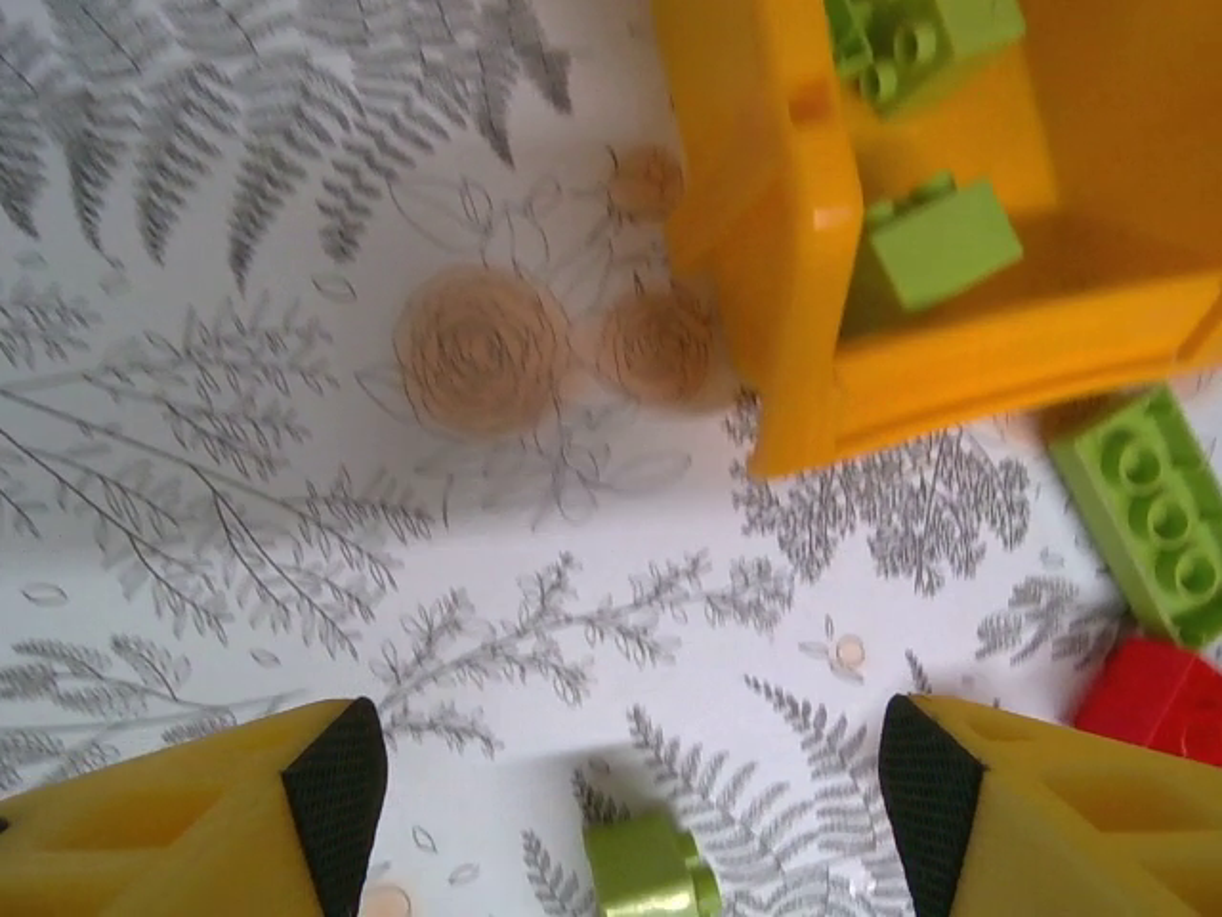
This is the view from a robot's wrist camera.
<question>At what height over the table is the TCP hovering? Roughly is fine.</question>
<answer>about 83 millimetres</answer>
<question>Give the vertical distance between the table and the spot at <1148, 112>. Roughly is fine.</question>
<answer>about 31 millimetres</answer>
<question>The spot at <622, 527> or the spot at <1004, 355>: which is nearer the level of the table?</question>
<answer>the spot at <622, 527></answer>
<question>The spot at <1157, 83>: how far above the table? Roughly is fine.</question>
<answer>about 35 millimetres</answer>
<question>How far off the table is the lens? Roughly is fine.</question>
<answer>about 177 millimetres</answer>
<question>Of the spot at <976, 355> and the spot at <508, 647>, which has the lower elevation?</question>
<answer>the spot at <508, 647></answer>
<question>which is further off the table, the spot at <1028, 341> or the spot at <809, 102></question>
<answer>the spot at <809, 102></answer>
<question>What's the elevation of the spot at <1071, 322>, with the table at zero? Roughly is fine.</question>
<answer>about 42 millimetres</answer>
